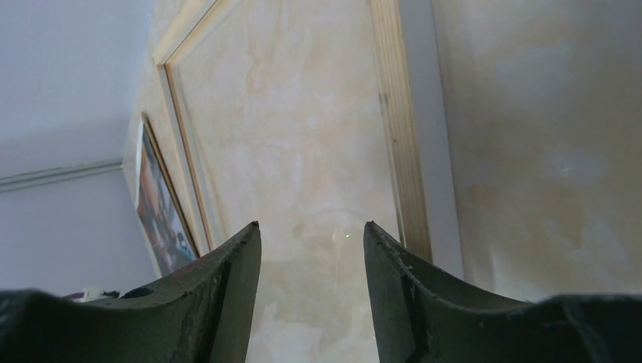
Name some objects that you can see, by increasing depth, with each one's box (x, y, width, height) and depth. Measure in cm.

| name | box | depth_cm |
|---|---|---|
| wooden frame | [369, 0, 96, 279] | 13.0 |
| wooden frame | [152, 0, 311, 278] | 28.0 |
| framed picture | [135, 113, 63, 163] | 62.8 |

